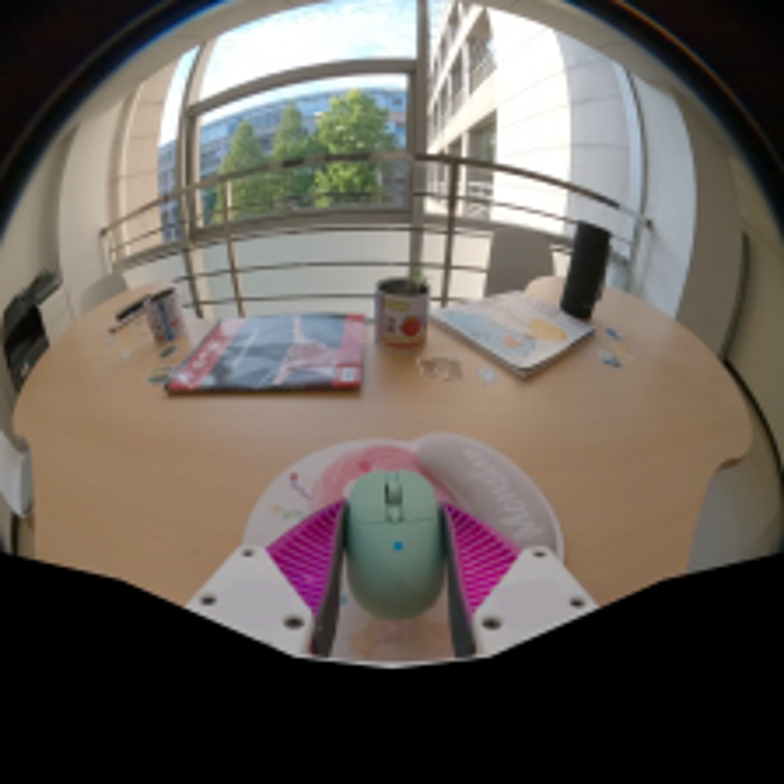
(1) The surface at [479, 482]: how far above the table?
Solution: 20 mm.
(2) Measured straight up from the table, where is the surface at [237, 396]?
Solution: 0 mm.
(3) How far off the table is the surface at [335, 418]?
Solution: 0 mm.
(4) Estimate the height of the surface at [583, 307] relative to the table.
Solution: 31 mm.
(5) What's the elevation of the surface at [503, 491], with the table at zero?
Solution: 21 mm.
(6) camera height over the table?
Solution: 224 mm.
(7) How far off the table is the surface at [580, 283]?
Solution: 80 mm.
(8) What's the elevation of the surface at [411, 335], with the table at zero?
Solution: 30 mm.
